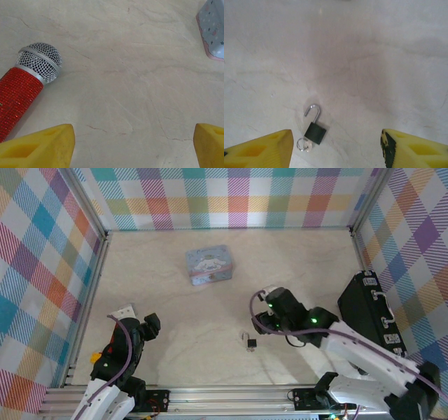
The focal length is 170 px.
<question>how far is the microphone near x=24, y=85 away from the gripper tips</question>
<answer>About 14.7 cm.</answer>
